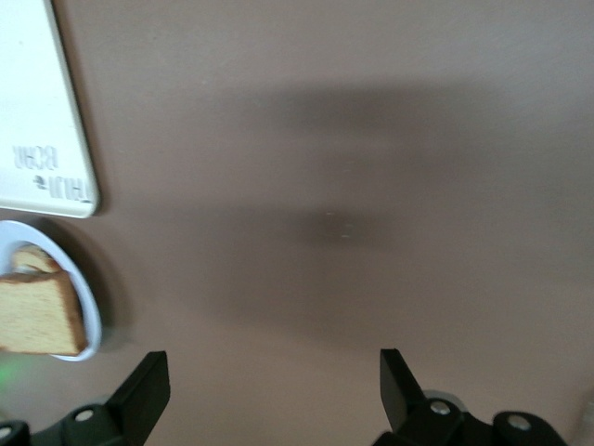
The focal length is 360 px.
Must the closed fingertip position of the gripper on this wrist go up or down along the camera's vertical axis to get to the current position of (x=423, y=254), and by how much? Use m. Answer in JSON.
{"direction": "up", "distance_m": 0.035}

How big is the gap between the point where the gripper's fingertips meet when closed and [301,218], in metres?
0.182

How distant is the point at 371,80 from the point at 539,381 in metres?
0.285

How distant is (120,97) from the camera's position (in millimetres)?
366

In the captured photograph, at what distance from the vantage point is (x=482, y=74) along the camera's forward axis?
242 mm

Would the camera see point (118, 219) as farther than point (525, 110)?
Yes

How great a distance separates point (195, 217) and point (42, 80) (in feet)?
0.768

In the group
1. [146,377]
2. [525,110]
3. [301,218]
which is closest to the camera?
[146,377]

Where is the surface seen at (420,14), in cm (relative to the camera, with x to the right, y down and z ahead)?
(8.3, -14.3, 24.3)

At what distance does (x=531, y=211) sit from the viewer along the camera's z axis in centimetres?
25.9

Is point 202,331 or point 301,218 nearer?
point 301,218

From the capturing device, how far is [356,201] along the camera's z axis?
30.7 cm

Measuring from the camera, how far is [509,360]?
0.304 meters

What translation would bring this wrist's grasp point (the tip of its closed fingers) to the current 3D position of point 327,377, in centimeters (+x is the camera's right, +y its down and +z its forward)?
(4.1, 10.7, 22.5)

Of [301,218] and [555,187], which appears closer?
[555,187]

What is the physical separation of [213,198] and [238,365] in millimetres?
213

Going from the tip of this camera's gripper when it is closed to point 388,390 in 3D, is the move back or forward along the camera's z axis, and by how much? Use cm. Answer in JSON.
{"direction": "back", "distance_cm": 2.8}

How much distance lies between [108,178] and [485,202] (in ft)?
1.286

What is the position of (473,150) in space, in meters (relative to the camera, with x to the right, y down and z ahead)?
(0.127, -0.053, 0.260)

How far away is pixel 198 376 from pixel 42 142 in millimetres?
354

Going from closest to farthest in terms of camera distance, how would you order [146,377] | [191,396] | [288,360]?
[146,377], [288,360], [191,396]

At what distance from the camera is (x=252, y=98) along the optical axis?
0.311 metres

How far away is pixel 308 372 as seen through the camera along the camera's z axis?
0.397 meters

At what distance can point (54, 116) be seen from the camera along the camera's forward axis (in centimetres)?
41.0

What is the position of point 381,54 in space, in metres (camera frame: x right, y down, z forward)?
(0.060, -0.124, 0.261)

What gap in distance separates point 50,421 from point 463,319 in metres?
0.836

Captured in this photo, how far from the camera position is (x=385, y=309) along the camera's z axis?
33.3 cm
